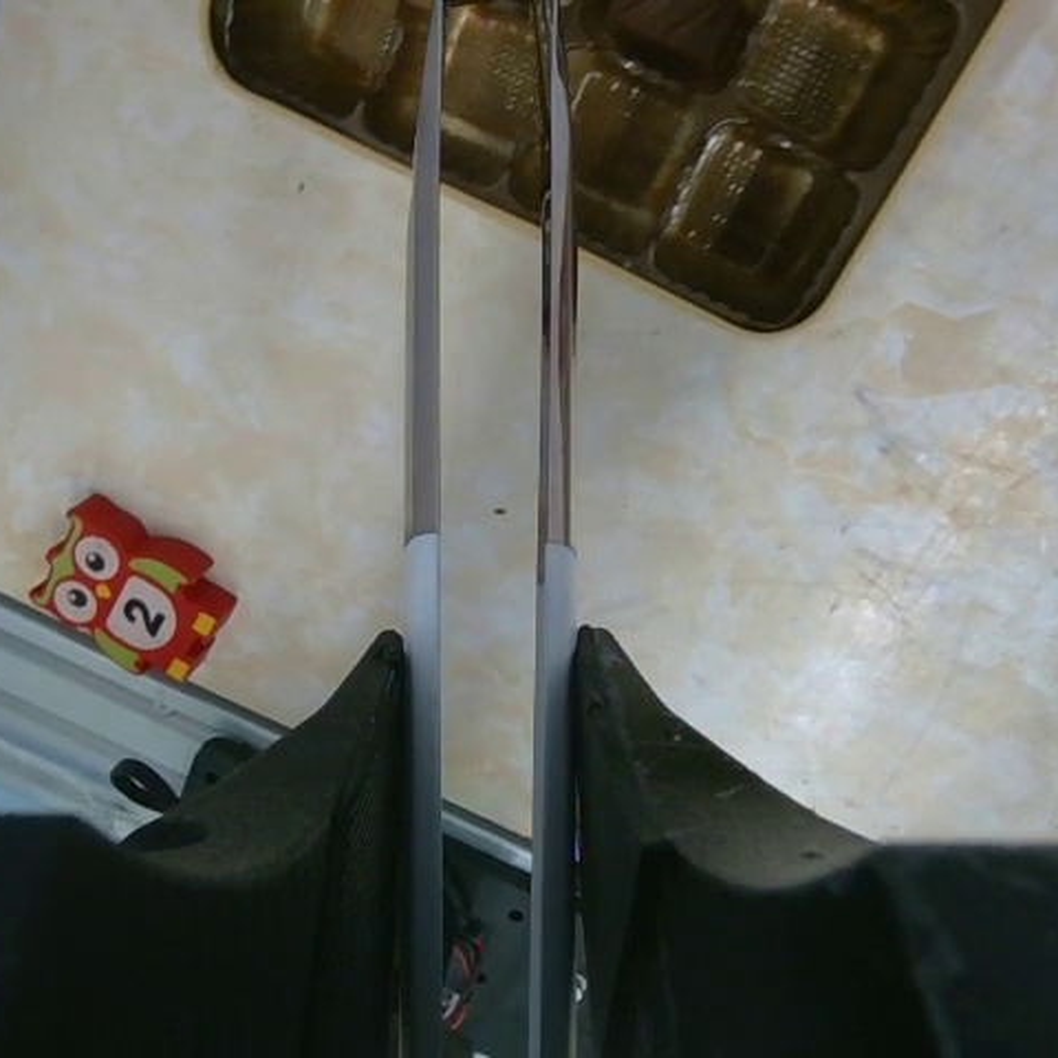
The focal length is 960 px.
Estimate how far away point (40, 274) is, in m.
0.338
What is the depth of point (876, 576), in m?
0.331
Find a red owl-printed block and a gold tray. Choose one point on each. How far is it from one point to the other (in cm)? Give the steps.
Red owl-printed block: pixel (126, 589), depth ≈ 36.0 cm
Gold tray: pixel (757, 111), depth ≈ 27.5 cm
Difference in the image plane ≈ 25.9 cm
Depth difference = 36.0 - 27.5 = 8.5 cm
Straight-line distance = sqrt(difference in the image plane^2 + depth difference^2) = sqrt(25.9^2 + 8.5^2) = 27.3 cm
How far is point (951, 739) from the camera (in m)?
0.350
